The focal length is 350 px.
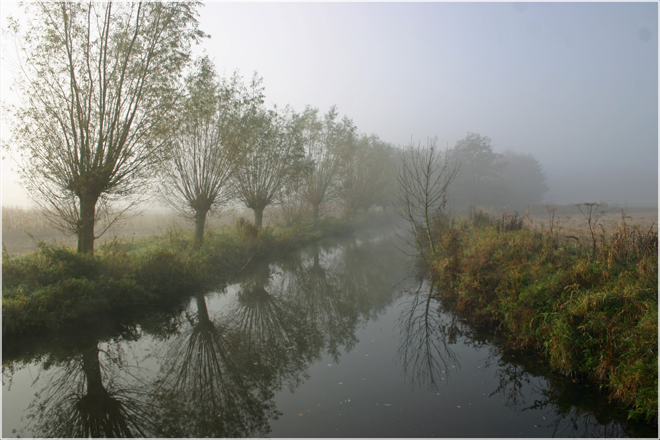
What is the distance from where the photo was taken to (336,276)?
12.9 metres

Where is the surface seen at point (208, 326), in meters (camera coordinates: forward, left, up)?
(7.25, 2.53, -2.22)

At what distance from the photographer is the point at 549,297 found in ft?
20.0

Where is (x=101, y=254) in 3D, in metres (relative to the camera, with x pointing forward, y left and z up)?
(9.25, 6.04, -0.91)

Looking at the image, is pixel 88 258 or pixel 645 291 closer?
pixel 645 291

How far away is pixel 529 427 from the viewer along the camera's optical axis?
4.03m

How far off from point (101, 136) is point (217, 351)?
661 cm

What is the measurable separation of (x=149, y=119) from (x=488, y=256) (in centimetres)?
1001

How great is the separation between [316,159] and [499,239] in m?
18.4

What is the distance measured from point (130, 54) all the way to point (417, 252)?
13481 millimetres

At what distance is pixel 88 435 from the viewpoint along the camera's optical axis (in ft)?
12.4

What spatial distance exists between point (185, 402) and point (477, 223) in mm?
15818

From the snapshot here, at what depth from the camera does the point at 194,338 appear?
21.6ft

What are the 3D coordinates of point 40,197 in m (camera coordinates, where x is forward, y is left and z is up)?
(8.66, 7.18, 0.56)

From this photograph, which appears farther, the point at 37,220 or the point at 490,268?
the point at 37,220

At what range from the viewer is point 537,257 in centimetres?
798

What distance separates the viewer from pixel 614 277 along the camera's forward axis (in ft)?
19.3

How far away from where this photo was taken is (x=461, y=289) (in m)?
8.38

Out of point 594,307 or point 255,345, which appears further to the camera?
point 255,345

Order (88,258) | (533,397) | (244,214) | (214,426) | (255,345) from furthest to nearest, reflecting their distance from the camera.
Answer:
1. (244,214)
2. (88,258)
3. (255,345)
4. (533,397)
5. (214,426)

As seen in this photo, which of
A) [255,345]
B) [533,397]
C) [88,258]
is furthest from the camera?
[88,258]

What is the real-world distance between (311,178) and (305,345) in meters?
20.3

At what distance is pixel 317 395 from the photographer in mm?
4652
